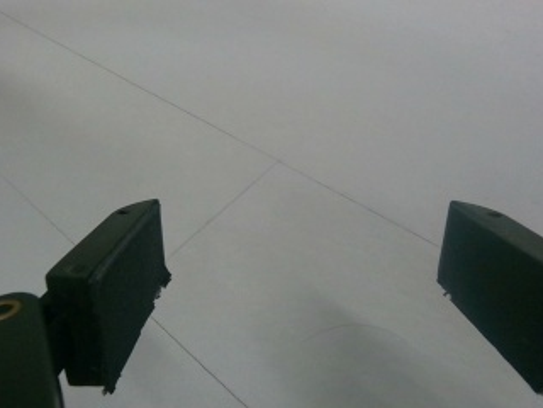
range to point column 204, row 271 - 144 millimetres.
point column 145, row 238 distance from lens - 84 millimetres.
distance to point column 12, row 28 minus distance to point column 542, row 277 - 220 millimetres.
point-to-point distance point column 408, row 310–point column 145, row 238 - 97 millimetres.
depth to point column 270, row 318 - 131 millimetres.
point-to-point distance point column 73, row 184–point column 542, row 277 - 182 millimetres.
